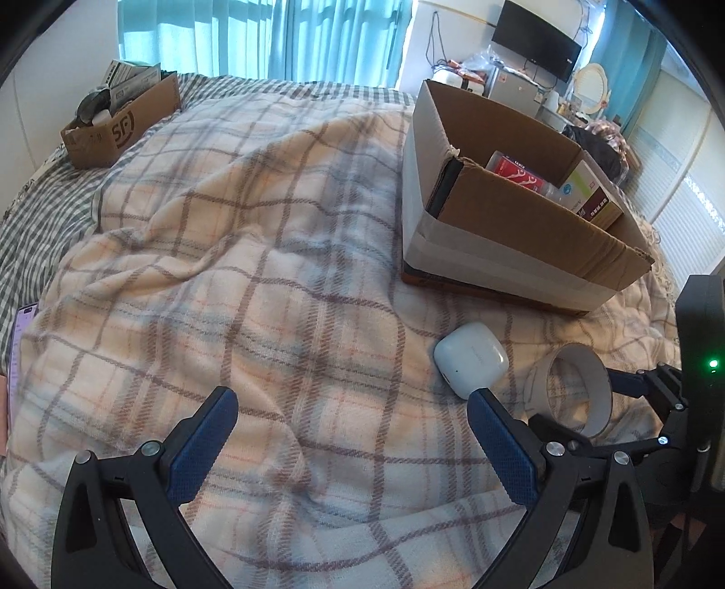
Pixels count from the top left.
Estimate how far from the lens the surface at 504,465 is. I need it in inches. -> 2.7 inches.
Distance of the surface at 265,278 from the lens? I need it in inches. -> 6.8 inches.
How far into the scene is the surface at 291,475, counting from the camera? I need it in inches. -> 4.9 inches.
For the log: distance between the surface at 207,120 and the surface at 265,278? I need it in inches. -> 10.2 inches.
